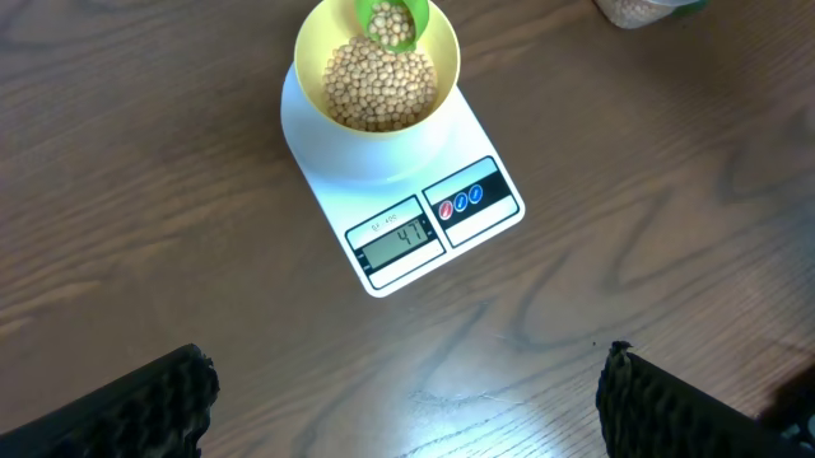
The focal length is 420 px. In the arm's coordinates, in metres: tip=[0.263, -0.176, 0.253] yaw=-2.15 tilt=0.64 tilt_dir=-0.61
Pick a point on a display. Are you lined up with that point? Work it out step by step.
Display: pixel (403, 239)
Going straight down, the gripper lands at: (400, 325)
Gap right in the image ~ 0.001 m
Gap up in the image ~ 0.069 m
Image right, in the arm's axes = (cos(yaw), sin(yaw)) = (cos(-2.15), sin(-2.15)) = (-0.547, -0.837)
Image up, in the arm's axes = (-sin(yaw), cos(yaw)) = (0.837, -0.547)
Move = gap right * image right + gap up * image up = 0.001 * (-0.547, -0.837) + 0.069 * (0.837, -0.547) = (0.057, -0.039) m
New position = tip + move = (0.263, -0.176) + (0.057, -0.039) = (0.320, -0.215) m
Distance to move = sqrt(0.057**2 + (-0.039)**2) = 0.069 m
Lined up (within 0.02 m)? 0.069 >= 0.02, so no
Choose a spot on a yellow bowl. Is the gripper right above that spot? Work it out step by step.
Yellow bowl: pixel (329, 27)
Going straight down, the gripper lands at: (400, 325)
Gap right in the image ~ -0.059 m
Gap up in the image ~ 0.227 m
Image right, in the arm's axes = (cos(yaw), sin(yaw)) = (cos(-2.15), sin(-2.15)) = (-0.547, -0.837)
Image up, in the arm's axes = (-sin(yaw), cos(yaw)) = (0.837, -0.547)
Move = gap right * image right + gap up * image up = -0.059 * (-0.547, -0.837) + 0.227 * (0.837, -0.547) = (0.222, -0.075) m
New position = tip + move = (0.263, -0.176) + (0.222, -0.075) = (0.485, -0.251) m
Distance to move = sqrt(0.222**2 + (-0.075)**2) = 0.234 m
Lined up (within 0.02 m)? 0.234 >= 0.02, so no
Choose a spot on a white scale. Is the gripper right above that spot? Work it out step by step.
White scale: pixel (420, 209)
Going straight down, the gripper lands at: (400, 325)
Gap right in the image ~ 0.016 m
Gap up in the image ~ 0.095 m
Image right, in the arm's axes = (cos(yaw), sin(yaw)) = (cos(-2.15), sin(-2.15)) = (-0.547, -0.837)
Image up, in the arm's axes = (-sin(yaw), cos(yaw)) = (0.837, -0.547)
Move = gap right * image right + gap up * image up = 0.016 * (-0.547, -0.837) + 0.095 * (0.837, -0.547) = (0.071, -0.065) m
New position = tip + move = (0.263, -0.176) + (0.071, -0.065) = (0.334, -0.241) m
Distance to move = sqrt(0.071**2 + (-0.065)**2) = 0.096 m
Lined up (within 0.02 m)? 0.096 >= 0.02, so no
